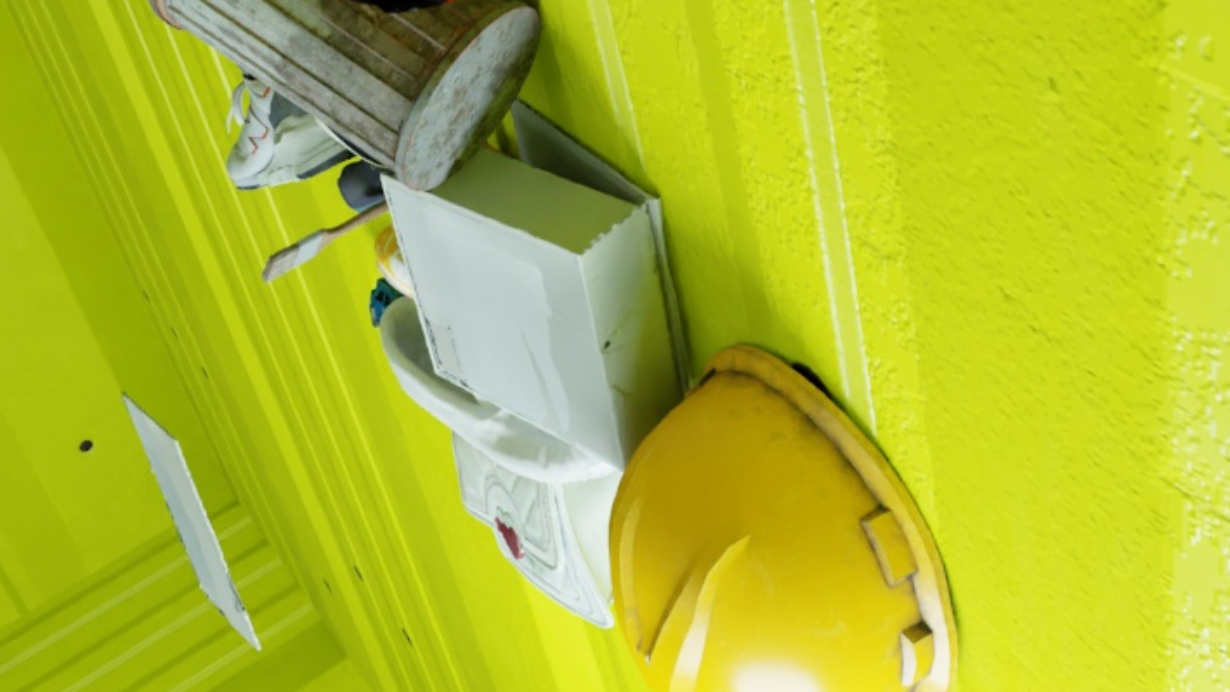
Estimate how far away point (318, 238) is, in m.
1.23
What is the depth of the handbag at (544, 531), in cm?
115.9
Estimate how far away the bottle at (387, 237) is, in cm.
104.8
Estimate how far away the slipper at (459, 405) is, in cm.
108.1
